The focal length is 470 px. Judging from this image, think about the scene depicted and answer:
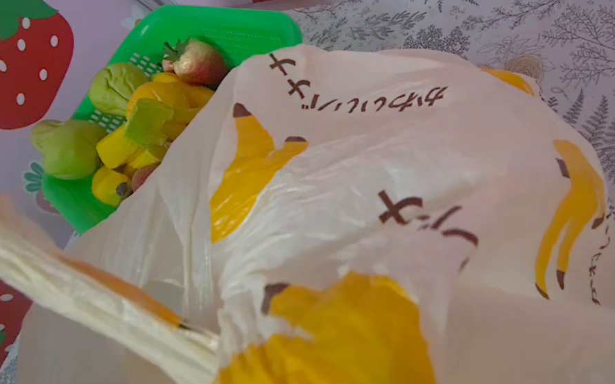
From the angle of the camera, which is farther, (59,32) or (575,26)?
(59,32)

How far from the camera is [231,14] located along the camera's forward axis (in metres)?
0.530

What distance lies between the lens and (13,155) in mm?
784

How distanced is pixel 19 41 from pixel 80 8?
0.099m

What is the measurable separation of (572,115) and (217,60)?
0.446 metres

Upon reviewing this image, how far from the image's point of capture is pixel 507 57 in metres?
0.383

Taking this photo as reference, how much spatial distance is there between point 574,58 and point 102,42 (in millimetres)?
752

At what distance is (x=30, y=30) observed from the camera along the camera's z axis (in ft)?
2.516

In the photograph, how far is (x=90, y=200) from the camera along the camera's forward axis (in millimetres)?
605

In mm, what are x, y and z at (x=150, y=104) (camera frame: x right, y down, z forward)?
(-150, -85, 496)

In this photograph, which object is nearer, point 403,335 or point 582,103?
point 403,335

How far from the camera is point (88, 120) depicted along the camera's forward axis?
68.3 centimetres

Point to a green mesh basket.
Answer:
[211, 30]

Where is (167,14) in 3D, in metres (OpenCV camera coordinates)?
(-0.179, -0.222, 0.638)

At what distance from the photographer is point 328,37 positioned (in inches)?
22.31

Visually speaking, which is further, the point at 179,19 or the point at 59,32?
the point at 59,32

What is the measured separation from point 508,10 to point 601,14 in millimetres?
87

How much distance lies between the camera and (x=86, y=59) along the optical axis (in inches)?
32.37
